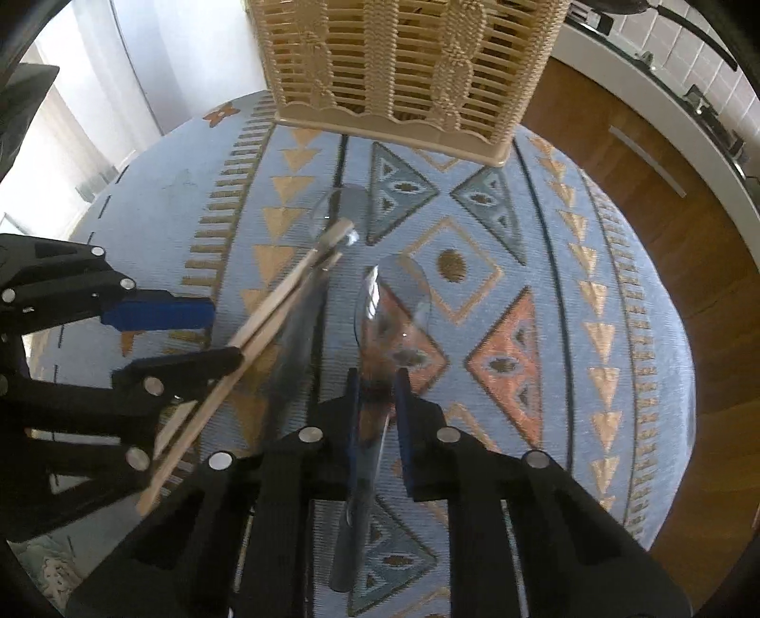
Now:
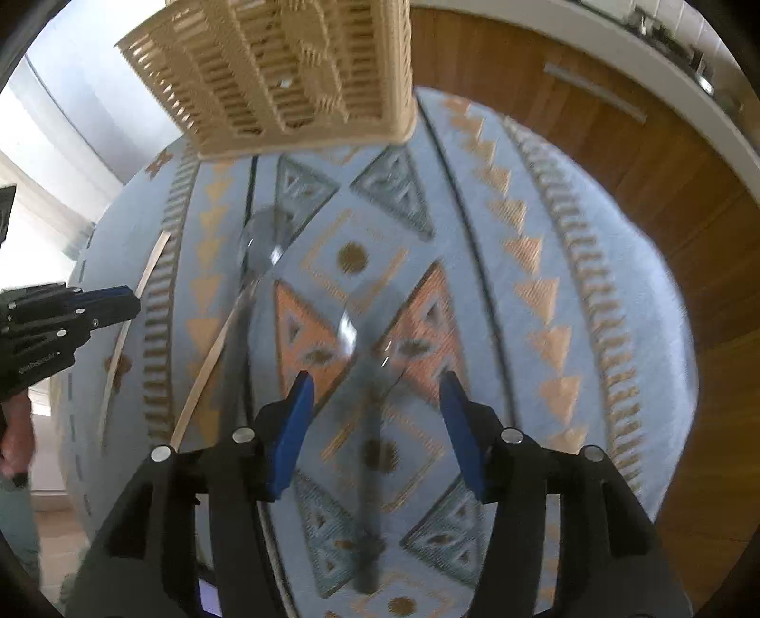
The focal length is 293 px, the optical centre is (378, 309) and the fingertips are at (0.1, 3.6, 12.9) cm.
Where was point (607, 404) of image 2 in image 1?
[636, 440]
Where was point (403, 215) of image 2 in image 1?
[499, 236]
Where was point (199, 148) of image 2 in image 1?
[280, 109]
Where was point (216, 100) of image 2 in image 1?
[330, 63]
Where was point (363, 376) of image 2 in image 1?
[452, 386]
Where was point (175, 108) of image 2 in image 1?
[275, 56]
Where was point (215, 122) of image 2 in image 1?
[315, 85]
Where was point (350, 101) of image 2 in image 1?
[465, 112]
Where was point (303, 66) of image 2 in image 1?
[442, 61]
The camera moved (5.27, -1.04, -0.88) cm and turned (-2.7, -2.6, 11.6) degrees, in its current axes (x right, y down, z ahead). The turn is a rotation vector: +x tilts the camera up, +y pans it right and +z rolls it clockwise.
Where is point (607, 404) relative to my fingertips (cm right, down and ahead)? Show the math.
In image 1: (636, 440)
Lens distortion: too large to triangulate
Estimated depth ≈ 11.9 cm
Right of the camera ≈ 12.7 cm
Down from the camera ≈ 5.3 cm
Offset = (right, down, depth) - fingertips = (12.7, 5.3, 11.9) - (0.1, 3.6, 12.9) = (12.6, 1.7, -1.0) cm
If I closed now, would that point be between the fingertips? no
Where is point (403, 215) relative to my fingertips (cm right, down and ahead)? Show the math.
In image 1: (499, 236)
Lens distortion: too large to triangulate
Estimated depth ≈ 16.0 cm
Right of the camera ≈ 1.4 cm
Down from the camera ≈ -5.3 cm
Offset = (right, down, depth) - fingertips = (1.4, -5.3, 16.0) - (0.1, 3.6, 12.9) = (1.3, -8.9, 3.1) cm
If I closed now, would that point be between the fingertips? no
